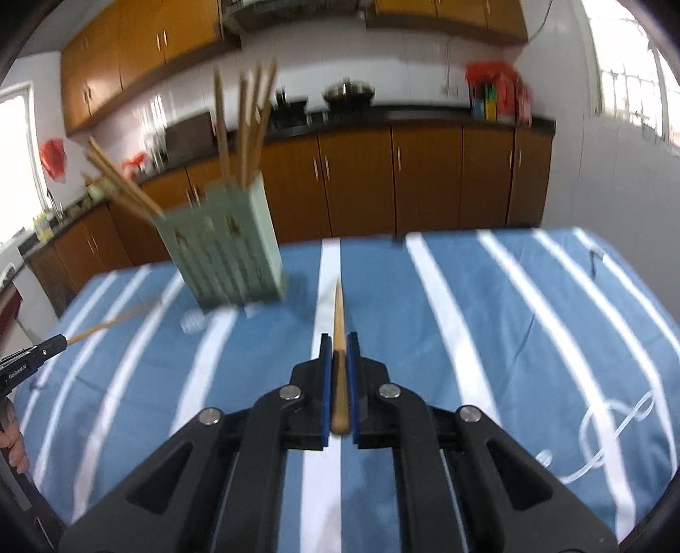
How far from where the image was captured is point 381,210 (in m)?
1.439

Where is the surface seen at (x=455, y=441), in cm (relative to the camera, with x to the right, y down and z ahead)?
(3.3, 4.6, 5.8)

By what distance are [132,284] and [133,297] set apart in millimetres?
59

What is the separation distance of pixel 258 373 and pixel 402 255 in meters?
0.253

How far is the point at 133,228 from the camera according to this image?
1.361 m

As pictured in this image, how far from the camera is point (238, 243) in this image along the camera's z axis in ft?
0.873

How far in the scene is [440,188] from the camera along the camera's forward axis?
1.361m

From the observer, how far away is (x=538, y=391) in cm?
16.8

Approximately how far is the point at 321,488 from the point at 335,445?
3.8cm

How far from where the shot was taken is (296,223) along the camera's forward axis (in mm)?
1462

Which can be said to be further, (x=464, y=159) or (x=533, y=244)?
(x=464, y=159)

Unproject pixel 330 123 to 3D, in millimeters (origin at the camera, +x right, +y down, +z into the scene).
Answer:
(-45, -776, 1160)

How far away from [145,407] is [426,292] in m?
0.352

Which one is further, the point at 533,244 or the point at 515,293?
the point at 533,244

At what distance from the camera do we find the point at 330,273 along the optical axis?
355 millimetres

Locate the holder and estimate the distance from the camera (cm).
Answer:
(225, 251), 27.1 cm

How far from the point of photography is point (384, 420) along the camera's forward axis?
2.59 inches
